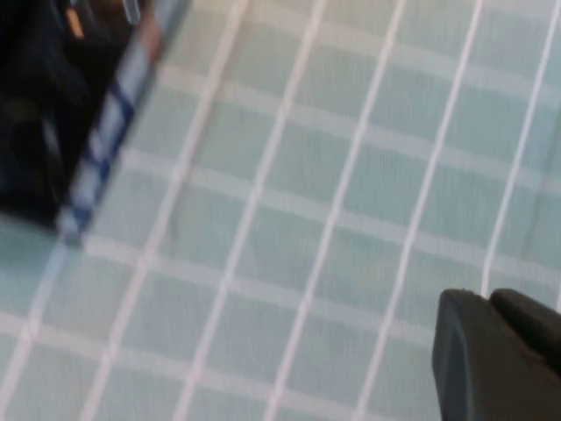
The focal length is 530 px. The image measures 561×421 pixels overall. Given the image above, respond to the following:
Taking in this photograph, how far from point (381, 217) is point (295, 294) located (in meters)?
0.06

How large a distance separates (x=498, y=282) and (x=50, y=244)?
0.687ft

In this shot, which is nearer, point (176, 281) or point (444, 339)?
point (444, 339)

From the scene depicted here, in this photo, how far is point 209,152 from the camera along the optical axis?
0.822 feet

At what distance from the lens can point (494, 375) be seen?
3.15 inches

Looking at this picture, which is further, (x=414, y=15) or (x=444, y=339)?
(x=414, y=15)

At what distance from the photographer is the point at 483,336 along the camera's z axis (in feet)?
0.30

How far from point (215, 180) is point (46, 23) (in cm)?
9.4

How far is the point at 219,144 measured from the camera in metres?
0.25

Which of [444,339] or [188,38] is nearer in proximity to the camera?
[444,339]

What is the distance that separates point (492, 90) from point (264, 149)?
0.11m

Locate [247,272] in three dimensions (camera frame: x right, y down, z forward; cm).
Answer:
(-1.4, 2.6, 24.8)

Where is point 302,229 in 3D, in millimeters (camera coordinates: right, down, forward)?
(12, 5, 249)

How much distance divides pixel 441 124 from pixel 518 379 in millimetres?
191

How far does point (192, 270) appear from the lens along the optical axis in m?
0.25

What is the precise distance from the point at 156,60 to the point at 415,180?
0.13 meters

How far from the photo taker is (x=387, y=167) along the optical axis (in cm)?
25.1

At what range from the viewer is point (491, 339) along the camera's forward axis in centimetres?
9.1

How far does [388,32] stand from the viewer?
0.840 ft

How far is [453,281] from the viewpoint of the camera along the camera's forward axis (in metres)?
0.25

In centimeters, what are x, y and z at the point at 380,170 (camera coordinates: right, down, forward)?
(4.9, -2.2, 25.1)
